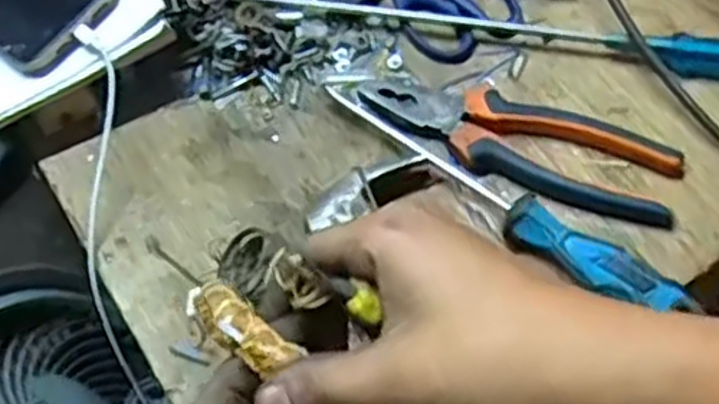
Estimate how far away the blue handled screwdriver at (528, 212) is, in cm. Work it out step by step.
Opposite edges: (324, 79), (695, 311)
Actual span across the view ≈ 24.4 cm
Span in pixels = √((695 − 324)² + (311 − 79)²) = 438 px
Focal length ≈ 890 px
Depth = focal length × actual span ÷ span in pixels = 890 × 24.4 ÷ 438 = 49.6 cm
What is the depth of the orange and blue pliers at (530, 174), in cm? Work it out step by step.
Opposite edges: (377, 82), (646, 226)
Actual span across the view ≈ 18.0 cm
Span in pixels = √((646 − 377)² + (226 − 82)²) = 305 px
Depth = focal length × actual span ÷ span in pixels = 890 × 18.0 ÷ 305 = 52.5 cm
